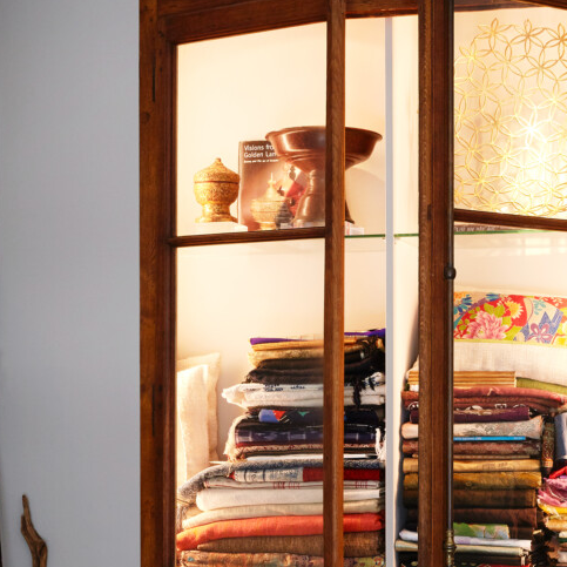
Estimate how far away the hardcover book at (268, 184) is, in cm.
337.3
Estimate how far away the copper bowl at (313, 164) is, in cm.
329.9
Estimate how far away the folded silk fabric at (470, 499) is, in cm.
322.1
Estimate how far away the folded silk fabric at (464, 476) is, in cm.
321.7
